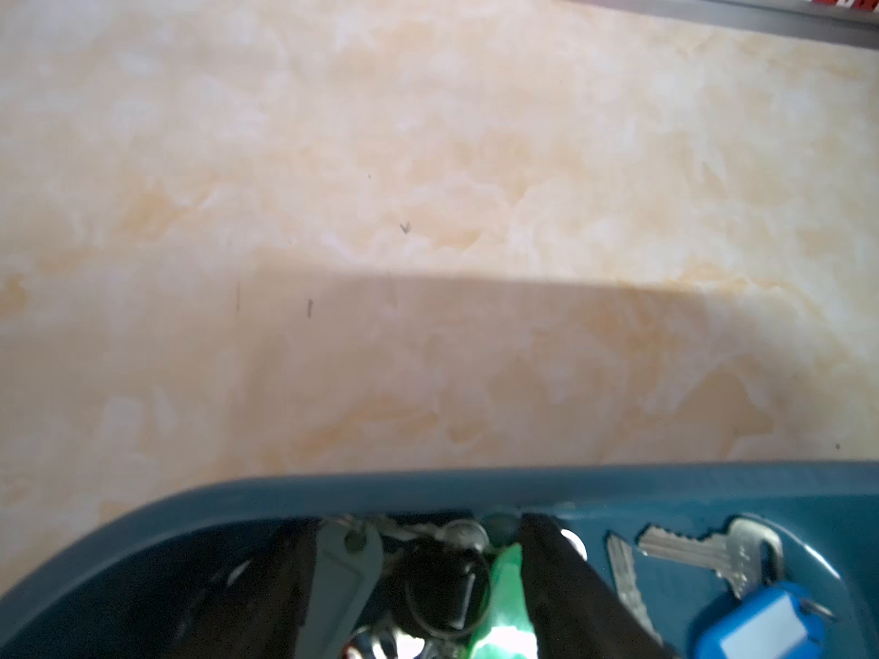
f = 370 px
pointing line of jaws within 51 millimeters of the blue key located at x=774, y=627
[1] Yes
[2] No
2
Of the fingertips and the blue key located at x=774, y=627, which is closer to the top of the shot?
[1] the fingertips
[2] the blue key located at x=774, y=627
1
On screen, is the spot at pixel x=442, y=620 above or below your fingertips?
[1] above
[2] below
2
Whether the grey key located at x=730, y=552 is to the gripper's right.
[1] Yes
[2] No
1
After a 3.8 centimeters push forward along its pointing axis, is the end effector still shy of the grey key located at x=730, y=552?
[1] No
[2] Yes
1
